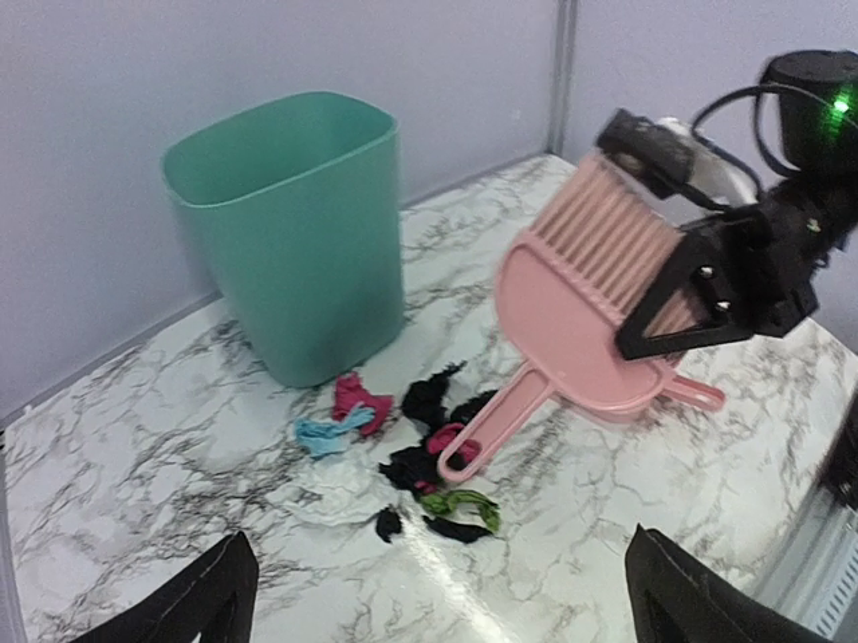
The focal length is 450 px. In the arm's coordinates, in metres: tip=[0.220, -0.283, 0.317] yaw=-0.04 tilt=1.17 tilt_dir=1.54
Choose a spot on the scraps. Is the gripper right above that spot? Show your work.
Scraps: pixel (402, 462)
Going straight down, the gripper lands at: (451, 639)
Error right in the picture ≈ -0.044 m
Error up in the picture ≈ 0.165 m
Picture right, in the arm's axes = (cos(yaw), sin(yaw)) = (cos(-0.04), sin(-0.04)) = (0.999, -0.040)
Picture up, in the arm's axes = (-sin(yaw), cos(yaw)) = (0.040, 0.999)
Move = error right × picture right + error up × picture up = -0.044 × (0.999, -0.040) + 0.165 × (0.040, 0.999) = (-0.037, 0.167) m
Target = tip + move = (0.220, -0.283) + (-0.037, 0.167) = (0.183, -0.116) m
Distance to move = √((-0.037)² + 0.167²) = 0.171 m
Lined up (within 0.02 m)? 0.171 ≥ 0.02, so no
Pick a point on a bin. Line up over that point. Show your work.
Bin: pixel (295, 228)
Going straight down, the gripper lands at: (451, 639)
Error right in the picture ≈ -0.116 m
Error up in the picture ≈ 0.266 m
Picture right, in the arm's axes = (cos(yaw), sin(yaw)) = (cos(-0.04), sin(-0.04)) = (0.999, -0.040)
Picture up, in the arm's axes = (-sin(yaw), cos(yaw)) = (0.040, 0.999)
Move = error right × picture right + error up × picture up = -0.116 × (0.999, -0.040) + 0.266 × (0.040, 0.999) = (-0.105, 0.270) m
Target = tip + move = (0.220, -0.283) + (-0.105, 0.270) = (0.115, -0.013) m
Distance to move = √((-0.105)² + 0.270²) = 0.290 m
Lined up to begin with (within 0.02 m)? 0.290 ≥ 0.02, so no
